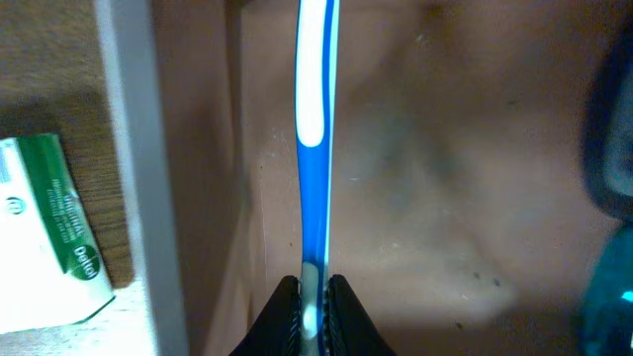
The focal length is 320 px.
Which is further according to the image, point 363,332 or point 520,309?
point 520,309

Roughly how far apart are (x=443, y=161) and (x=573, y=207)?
0.200 feet

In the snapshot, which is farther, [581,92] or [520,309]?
[520,309]

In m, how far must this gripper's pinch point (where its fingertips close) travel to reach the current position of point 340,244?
0.061

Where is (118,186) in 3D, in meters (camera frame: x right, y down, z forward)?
(-0.099, 0.004, 0.159)

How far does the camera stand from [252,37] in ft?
0.452

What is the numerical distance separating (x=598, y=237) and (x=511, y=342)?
0.209ft

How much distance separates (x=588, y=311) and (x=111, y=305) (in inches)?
9.38

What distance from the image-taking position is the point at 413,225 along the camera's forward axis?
150 mm

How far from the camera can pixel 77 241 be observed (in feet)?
0.488

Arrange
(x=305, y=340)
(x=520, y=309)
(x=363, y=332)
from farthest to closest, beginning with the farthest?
(x=520, y=309) → (x=305, y=340) → (x=363, y=332)

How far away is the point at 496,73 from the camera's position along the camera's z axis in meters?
0.134

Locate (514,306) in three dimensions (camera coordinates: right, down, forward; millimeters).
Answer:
(95, 61, 153)

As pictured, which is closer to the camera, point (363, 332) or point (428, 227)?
point (363, 332)

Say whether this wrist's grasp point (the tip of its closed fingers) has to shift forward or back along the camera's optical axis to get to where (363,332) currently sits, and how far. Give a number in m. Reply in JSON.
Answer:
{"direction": "back", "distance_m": 0.033}

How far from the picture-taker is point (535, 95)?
0.441ft

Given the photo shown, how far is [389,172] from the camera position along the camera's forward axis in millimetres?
146

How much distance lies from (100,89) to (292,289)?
137 millimetres

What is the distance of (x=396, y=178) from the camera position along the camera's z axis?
14.6cm

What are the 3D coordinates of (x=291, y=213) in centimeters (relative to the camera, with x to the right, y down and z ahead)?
(-1.3, 1.7, 15.5)

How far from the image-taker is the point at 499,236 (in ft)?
0.483

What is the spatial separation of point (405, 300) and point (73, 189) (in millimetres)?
169

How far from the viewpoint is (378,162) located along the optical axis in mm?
146

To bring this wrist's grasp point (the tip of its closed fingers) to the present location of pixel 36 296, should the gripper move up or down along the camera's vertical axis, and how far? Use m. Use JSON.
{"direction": "down", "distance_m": 0.018}

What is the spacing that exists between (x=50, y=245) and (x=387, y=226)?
148 mm

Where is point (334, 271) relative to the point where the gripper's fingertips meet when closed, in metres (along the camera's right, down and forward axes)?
(0.009, 0.012, 0.063)

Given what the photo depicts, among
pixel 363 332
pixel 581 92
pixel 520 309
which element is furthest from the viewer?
pixel 520 309
